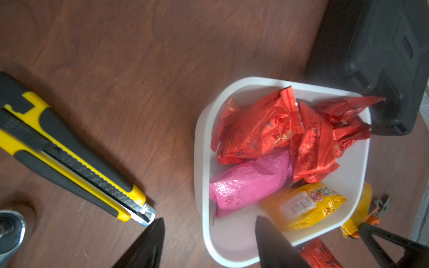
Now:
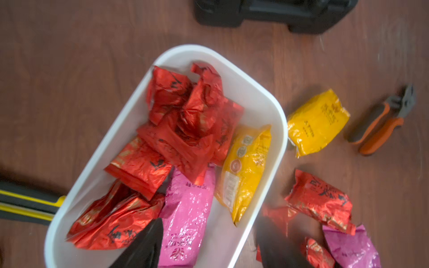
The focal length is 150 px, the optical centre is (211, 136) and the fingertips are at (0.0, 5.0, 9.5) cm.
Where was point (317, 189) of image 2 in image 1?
[324, 256]
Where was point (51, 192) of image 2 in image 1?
[124, 177]
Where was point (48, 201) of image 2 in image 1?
[120, 187]
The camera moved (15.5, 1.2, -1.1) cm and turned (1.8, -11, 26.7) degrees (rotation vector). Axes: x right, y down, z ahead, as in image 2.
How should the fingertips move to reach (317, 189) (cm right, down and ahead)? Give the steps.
Match in image 1: (324, 256)
Lens distortion: small
With the camera's turn undone = (324, 256) rotated by (-1.8, 11, -26.7) degrees = (440, 205)
Disparity in x = 440 - 317 = 123 px
Pixels from centre = 440 - 211 = 229 px
Depth = (focal length × move right - pixels from centre × move ahead) / disparity = (150 × 15.5 - 229 × (-1.1)) / 123 = (2325 - (-251.9)) / 123 = 2576.9 / 123 = 21.0 cm
Right of the camera ≈ 14.9 cm
Down from the camera ≈ 6.9 cm
Offset = (right, down, depth) - fingertips = (14.9, 6.9, 21.0) - (0.0, 5.0, 9.5) = (14.9, 1.9, 11.5) cm
Would closing now pinch that exact spot? no
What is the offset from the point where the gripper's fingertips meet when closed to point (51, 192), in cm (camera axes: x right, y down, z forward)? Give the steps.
Match in image 1: (124, 177)
Lens distortion: small
With the camera's turn undone = (124, 177) rotated by (-1.8, 11, -26.7) degrees = (183, 205)
Disparity in x = 183 - 51 = 132 px
Pixels from centre = 183 - 211 = -28 px
Depth = (focal length × move right - pixels from centre × move ahead) / disparity = (150 × 15.5 - (-28) × (-1.1)) / 132 = (2325 - 30.8) / 132 = 2294.2 / 132 = 17.4 cm
Right of the camera ≈ -18.7 cm
Down from the camera ≈ 6.0 cm
Offset = (right, down, depth) - fingertips = (-18.7, 6.0, 17.4) - (0.0, 5.0, 9.5) = (-18.7, 1.0, 7.9) cm
Would closing now pinch that exact spot? no
